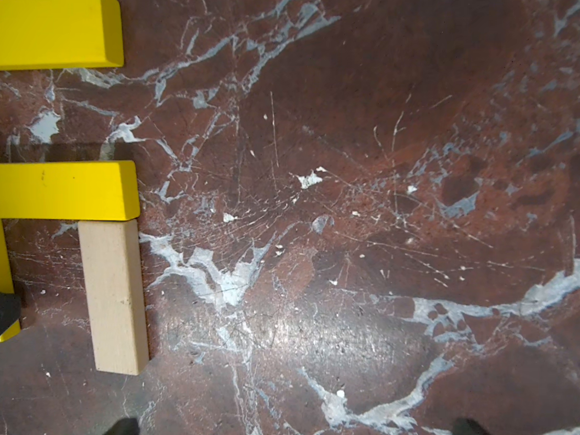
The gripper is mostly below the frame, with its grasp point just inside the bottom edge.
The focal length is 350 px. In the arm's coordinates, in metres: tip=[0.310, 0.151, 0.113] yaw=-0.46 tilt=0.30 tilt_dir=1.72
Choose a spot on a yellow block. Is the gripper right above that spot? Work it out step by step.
Yellow block: at (57, 29)
Going straight down, the gripper lands at: (331, 283)
Offset right in the picture ≈ -0.138 m
Offset up in the picture ≈ 0.123 m
Picture right, in the arm's axes = (cos(yaw), sin(yaw)) = (cos(-0.46), sin(-0.46)) = (0.896, -0.444)
Picture up, in the arm's axes = (-sin(yaw), cos(yaw)) = (0.444, 0.896)
Move = offset right × picture right + offset up × picture up = -0.138 × (0.896, -0.444) + 0.123 × (0.444, 0.896) = (-0.069, 0.171) m
Goal = tip + move = (0.310, 0.151) + (-0.069, 0.171) = (0.241, 0.322) m
Distance to move = √((-0.069)² + 0.171²) = 0.184 m
Lined up (within 0.02 m)? 0.184 ≥ 0.02, so no
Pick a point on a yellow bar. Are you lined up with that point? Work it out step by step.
Yellow bar: at (72, 191)
Going straight down, the gripper lands at: (331, 283)
Offset right in the picture ≈ -0.143 m
Offset up in the picture ≈ 0.046 m
Picture right, in the arm's axes = (cos(yaw), sin(yaw)) = (cos(-0.46), sin(-0.46)) = (0.896, -0.444)
Picture up, in the arm's axes = (-sin(yaw), cos(yaw)) = (0.444, 0.896)
Move = offset right × picture right + offset up × picture up = -0.143 × (0.896, -0.444) + 0.046 × (0.444, 0.896) = (-0.108, 0.105) m
Goal = tip + move = (0.310, 0.151) + (-0.108, 0.105) = (0.202, 0.256) m
Distance to move = √((-0.108)² + 0.105²) = 0.151 m
Lined up (within 0.02 m)? 0.151 ≥ 0.02, so no
